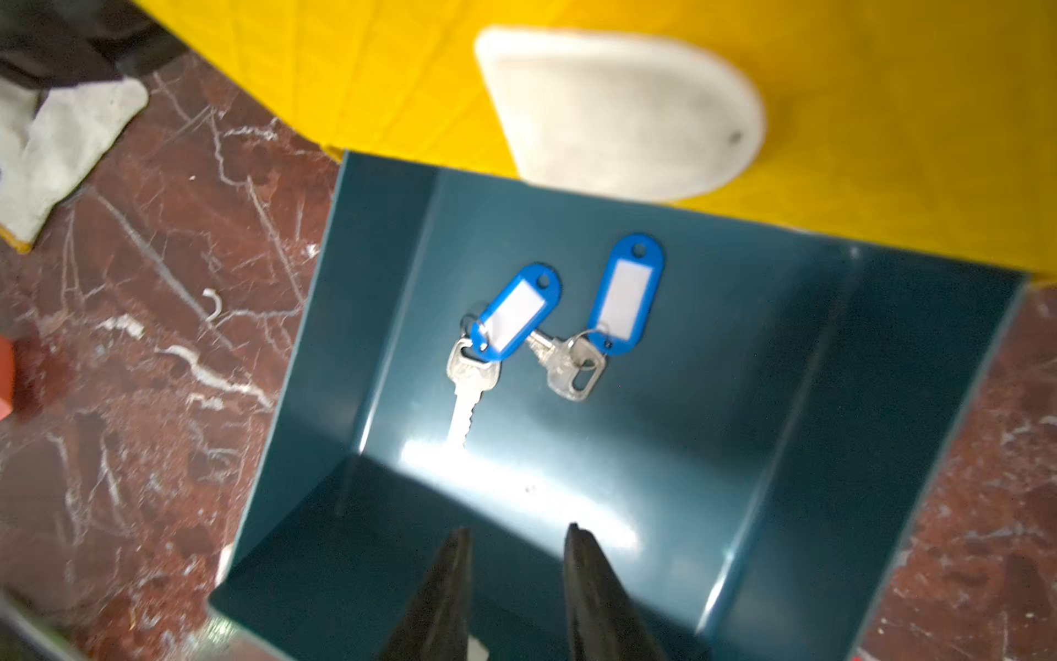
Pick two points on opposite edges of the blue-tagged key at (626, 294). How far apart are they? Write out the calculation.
Physical size ~ 2.2 cm
Edges: (600, 286), (651, 303)
Size in the image = sqrt((651 - 600)**2 + (303 - 286)**2) = 54 px
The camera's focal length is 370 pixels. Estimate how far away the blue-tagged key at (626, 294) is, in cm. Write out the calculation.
Depth = focal length * physical size / size in the image = 370 * 2.2 / 54 = 15.1 cm
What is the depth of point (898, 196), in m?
0.061
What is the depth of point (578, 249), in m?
0.168
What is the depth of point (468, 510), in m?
0.180
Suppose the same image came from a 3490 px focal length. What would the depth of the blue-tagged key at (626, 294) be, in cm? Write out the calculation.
Depth = focal length * physical size / size in the image = 3490 * 2.2 / 54 = 142.2 cm
